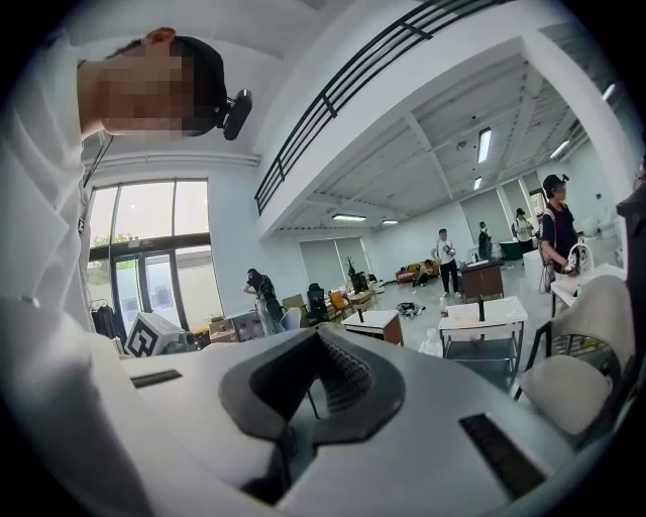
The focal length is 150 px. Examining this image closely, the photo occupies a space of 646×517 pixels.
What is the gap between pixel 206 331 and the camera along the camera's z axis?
2.765 m

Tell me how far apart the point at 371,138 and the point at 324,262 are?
14.328ft

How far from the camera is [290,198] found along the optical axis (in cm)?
252.0

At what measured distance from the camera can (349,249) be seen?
6140 mm

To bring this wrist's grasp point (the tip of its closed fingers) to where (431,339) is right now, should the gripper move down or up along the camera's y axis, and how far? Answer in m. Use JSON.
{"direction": "down", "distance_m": 0.237}

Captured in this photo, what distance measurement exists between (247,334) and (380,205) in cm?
487.6

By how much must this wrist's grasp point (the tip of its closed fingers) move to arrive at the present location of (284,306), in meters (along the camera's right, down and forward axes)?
(-0.945, 1.401, 3.954)

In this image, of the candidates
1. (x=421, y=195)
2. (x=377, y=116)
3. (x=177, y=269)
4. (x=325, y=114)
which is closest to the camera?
(x=377, y=116)

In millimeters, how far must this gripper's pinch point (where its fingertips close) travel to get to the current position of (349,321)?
2018

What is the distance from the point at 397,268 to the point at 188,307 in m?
6.744

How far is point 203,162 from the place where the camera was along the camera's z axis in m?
3.377

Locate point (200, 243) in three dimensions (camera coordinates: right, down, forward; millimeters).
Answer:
(-3092, -271, 3417)

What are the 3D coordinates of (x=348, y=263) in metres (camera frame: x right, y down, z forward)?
(1.207, 0.351, 5.982)

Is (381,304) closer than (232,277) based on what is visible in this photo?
No

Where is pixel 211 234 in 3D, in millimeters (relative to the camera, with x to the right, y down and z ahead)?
(-2740, -499, 3435)

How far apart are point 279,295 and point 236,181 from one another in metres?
3.657

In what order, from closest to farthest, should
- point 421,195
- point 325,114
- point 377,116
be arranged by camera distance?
point 377,116
point 325,114
point 421,195

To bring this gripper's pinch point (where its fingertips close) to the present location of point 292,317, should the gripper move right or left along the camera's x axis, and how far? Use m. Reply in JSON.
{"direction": "left", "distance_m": 0.330}

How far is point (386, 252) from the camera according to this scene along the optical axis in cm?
570.4

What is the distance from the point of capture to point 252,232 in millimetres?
4083

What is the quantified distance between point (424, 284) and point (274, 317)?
5028 mm

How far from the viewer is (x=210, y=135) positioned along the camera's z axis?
3.119m

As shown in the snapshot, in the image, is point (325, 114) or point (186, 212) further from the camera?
point (186, 212)

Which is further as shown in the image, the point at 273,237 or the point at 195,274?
the point at 273,237

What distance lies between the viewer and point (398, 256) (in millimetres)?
5466

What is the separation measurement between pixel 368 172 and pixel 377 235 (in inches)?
148.92

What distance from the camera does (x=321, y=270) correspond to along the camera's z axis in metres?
5.291
